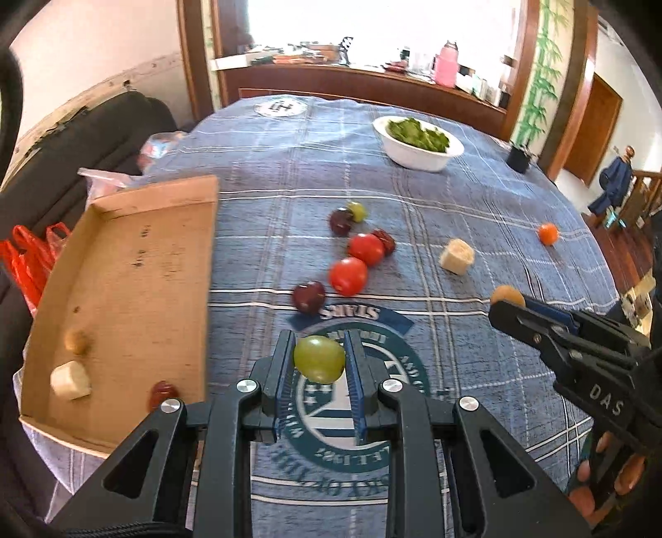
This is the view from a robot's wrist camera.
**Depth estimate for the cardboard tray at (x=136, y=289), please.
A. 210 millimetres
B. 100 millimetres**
A

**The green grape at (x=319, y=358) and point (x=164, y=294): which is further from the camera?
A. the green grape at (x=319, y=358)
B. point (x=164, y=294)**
B

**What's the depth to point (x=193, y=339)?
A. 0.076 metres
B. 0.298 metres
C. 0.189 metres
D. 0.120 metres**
C

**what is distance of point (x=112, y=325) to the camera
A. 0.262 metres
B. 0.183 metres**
B

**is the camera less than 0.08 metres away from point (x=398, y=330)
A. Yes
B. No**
B

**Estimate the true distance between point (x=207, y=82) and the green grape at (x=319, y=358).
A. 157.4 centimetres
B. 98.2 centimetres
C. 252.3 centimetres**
A

